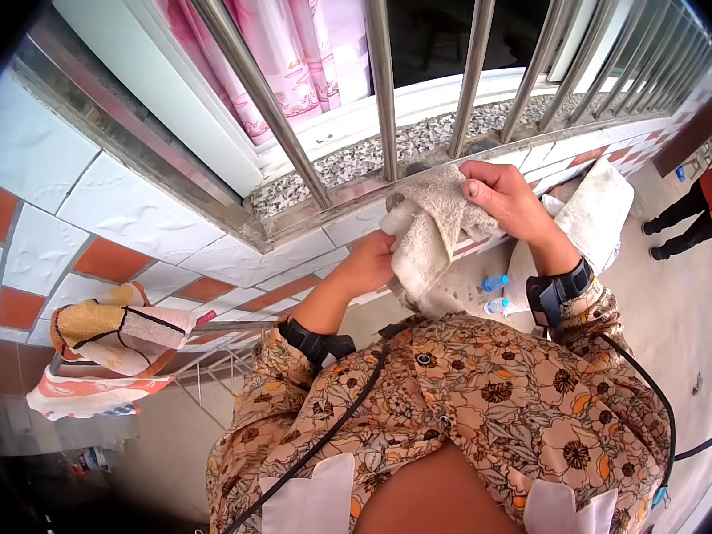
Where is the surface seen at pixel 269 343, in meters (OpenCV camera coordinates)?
(-0.110, 0.097, 0.326)

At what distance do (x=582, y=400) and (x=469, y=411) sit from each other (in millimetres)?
94

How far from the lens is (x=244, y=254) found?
38.6cm

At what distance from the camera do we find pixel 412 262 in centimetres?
26.1

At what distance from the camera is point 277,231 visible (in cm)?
40.3

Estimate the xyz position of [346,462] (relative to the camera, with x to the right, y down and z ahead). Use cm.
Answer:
(-0.8, 12.5, 14.2)

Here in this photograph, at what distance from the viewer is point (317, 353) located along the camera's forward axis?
32.3 cm

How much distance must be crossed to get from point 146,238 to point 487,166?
0.385 metres

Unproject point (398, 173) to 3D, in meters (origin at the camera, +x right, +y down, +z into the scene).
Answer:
(0.063, -0.140, 0.390)

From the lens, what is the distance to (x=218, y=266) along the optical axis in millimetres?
383

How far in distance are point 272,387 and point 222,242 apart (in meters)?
0.194

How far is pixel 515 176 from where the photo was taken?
21.7 cm

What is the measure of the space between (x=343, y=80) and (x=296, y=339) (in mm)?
391

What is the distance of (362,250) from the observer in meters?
0.305

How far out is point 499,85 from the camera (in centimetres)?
40.0

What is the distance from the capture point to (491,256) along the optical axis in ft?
4.242
